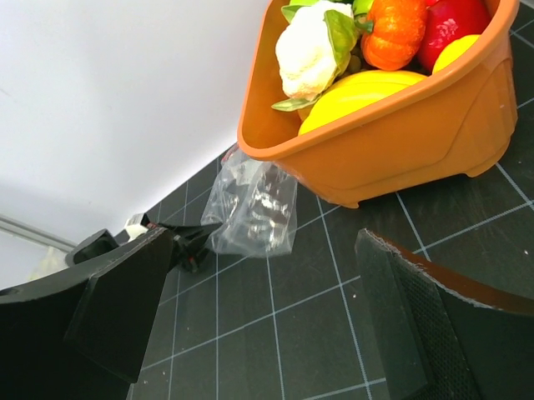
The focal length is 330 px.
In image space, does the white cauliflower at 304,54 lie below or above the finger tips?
The white cauliflower at 304,54 appears above the finger tips in the camera image.
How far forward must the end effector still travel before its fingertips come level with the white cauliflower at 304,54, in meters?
Around 0.279m to go.
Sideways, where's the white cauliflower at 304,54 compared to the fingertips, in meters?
Roughly 0.043m to the right.
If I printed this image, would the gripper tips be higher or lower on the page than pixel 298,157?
In the image, the gripper tips appear lower than pixel 298,157.
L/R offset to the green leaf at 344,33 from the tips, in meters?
0.081m to the right.
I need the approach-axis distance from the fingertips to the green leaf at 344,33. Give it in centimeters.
About 27.0cm along the axis.
